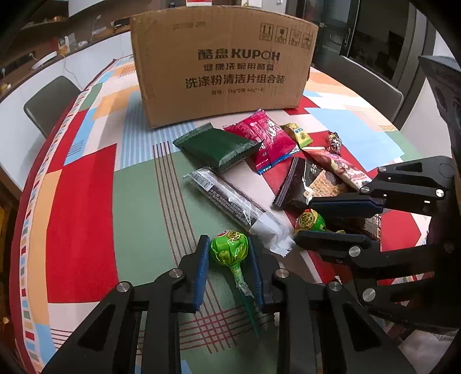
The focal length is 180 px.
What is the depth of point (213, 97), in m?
0.196
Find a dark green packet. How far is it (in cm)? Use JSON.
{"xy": [216, 146], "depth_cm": 16.4}
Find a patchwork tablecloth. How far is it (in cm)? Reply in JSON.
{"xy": [86, 219], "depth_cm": 13.2}
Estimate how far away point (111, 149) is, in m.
0.187
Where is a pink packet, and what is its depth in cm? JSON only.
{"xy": [265, 141], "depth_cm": 16.6}
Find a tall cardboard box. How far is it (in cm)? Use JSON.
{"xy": [225, 66], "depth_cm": 16.4}
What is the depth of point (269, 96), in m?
0.219
